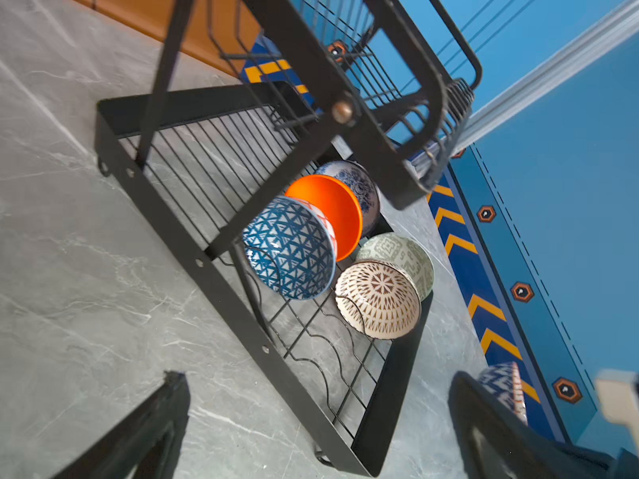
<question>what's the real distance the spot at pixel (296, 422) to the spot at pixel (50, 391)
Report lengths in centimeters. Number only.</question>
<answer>21.8</answer>
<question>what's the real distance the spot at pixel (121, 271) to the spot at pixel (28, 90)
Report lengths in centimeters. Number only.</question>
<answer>19.3</answer>
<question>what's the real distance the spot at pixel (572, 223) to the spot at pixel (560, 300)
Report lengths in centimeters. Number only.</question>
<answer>15.8</answer>
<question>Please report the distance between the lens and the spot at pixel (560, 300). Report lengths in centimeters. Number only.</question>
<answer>58.2</answer>
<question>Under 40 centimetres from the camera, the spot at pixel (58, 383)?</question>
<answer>Yes.</answer>
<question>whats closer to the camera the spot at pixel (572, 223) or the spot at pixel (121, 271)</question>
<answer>spot at pixel (121, 271)</answer>
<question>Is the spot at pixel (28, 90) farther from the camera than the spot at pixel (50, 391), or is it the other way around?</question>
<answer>spot at pixel (28, 90)</answer>
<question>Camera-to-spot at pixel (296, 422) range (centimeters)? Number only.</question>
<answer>30.2</answer>
